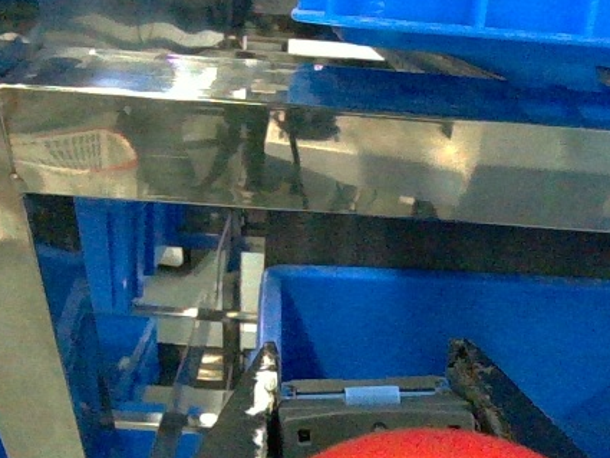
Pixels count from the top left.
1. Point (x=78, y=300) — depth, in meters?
0.238m
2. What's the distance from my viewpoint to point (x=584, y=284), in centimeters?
52.5cm
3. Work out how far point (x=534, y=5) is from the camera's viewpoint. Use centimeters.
14.9cm
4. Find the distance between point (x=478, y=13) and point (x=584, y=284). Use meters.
0.446m
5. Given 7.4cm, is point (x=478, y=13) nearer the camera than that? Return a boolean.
False
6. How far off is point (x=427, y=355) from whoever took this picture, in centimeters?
55.1cm
